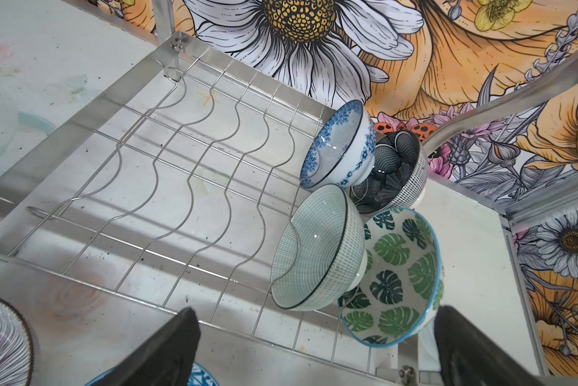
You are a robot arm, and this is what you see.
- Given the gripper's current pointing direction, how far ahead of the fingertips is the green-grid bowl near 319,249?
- About 13.7 centimetres.
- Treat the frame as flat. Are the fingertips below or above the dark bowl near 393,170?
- Below.
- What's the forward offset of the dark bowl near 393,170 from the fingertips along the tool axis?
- About 25.6 centimetres.
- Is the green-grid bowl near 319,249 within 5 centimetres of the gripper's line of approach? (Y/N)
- N.
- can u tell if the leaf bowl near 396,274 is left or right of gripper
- Right.
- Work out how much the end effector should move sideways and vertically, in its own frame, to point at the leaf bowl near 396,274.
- Right: 9.0 centimetres, down: 11.8 centimetres.
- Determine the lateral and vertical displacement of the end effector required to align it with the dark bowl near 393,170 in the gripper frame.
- Right: 11.4 centimetres, down: 5.5 centimetres.
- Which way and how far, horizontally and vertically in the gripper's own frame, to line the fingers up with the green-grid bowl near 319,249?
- Right: 0.5 centimetres, down: 8.7 centimetres.
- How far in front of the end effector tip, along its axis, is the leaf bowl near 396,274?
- About 13.3 centimetres.
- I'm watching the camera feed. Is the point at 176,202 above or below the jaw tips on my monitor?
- Above.
